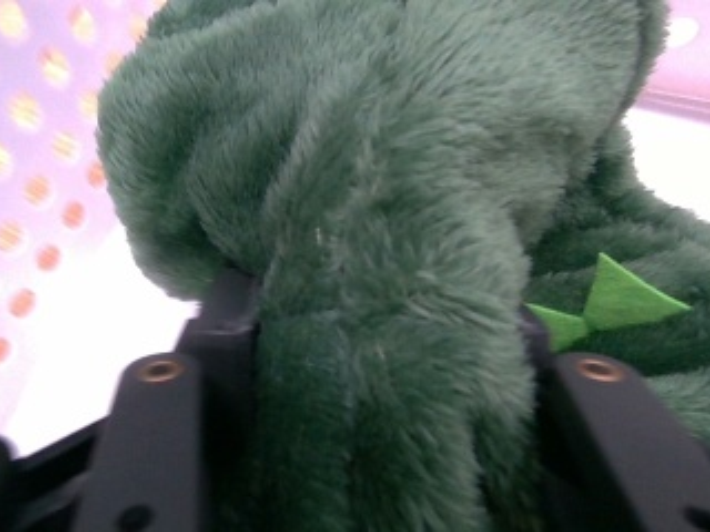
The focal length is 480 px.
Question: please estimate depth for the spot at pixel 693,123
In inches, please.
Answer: About 6.2 in from the camera.

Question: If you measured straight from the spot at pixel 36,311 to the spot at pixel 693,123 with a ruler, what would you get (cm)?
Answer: roughly 22.1 cm

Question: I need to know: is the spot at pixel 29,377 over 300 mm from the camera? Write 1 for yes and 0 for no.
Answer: 0

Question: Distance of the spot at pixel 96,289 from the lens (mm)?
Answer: The spot at pixel 96,289 sits about 157 mm away.

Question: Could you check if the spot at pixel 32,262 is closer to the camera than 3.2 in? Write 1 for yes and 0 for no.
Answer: 0

